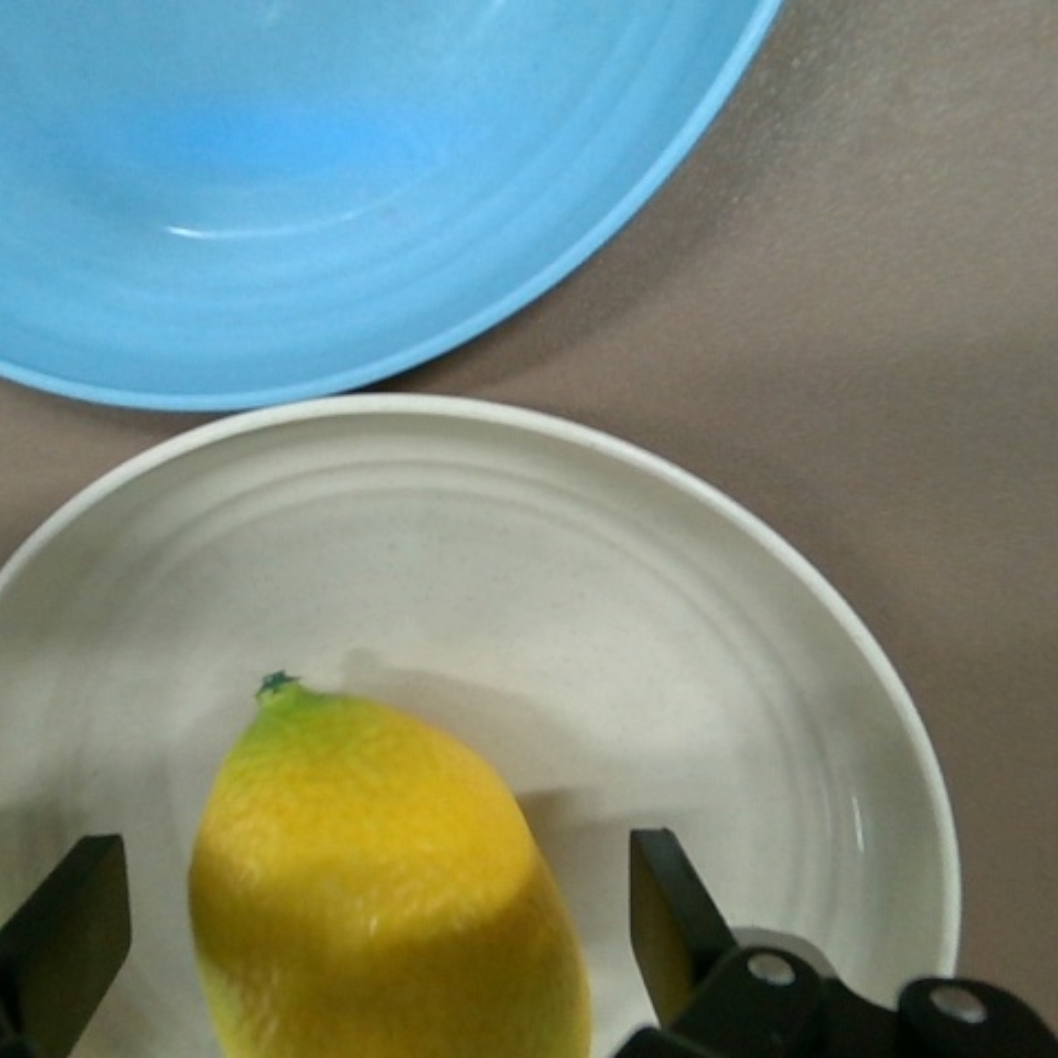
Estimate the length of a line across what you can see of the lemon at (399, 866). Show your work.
Actual size ≈ 5.9 cm
Edge pixels: (192, 866), (545, 866)
Apparent size = 545 − 192 = 353 px
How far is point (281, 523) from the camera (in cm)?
15.4
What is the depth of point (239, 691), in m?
0.167
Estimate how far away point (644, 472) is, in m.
0.136
